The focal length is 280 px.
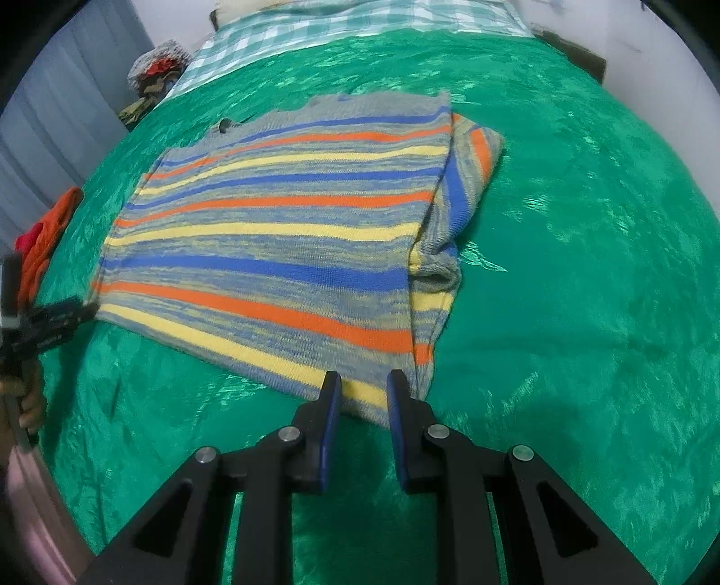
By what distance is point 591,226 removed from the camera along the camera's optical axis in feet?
0.402

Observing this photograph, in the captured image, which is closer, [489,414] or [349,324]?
[489,414]

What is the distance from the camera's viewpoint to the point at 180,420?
0.127m

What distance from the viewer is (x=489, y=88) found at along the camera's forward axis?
0.218 metres

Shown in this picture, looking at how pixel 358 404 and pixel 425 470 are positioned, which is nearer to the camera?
pixel 425 470

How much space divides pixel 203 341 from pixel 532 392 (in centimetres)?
17.4

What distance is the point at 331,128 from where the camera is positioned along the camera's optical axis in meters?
0.210

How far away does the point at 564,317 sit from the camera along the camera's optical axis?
10.9cm

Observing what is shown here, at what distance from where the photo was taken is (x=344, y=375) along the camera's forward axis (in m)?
0.123

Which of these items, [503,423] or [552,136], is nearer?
[503,423]

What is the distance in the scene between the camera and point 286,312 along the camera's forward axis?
14.1 cm

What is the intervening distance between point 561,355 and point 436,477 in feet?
0.280

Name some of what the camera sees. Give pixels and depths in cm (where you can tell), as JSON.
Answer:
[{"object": "green blanket", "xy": [585, 293], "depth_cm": 11.0}, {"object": "orange cloth", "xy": [49, 234]}, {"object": "striped knit sweater", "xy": [279, 243], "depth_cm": 16.2}]

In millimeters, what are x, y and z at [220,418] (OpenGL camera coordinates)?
(-76, -58, -124)

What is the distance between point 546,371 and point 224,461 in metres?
0.128

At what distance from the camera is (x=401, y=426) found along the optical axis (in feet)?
0.260

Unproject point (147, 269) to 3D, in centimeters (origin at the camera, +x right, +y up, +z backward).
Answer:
(-19.1, 3.4, -18.8)

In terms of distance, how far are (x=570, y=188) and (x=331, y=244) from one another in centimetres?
16.6
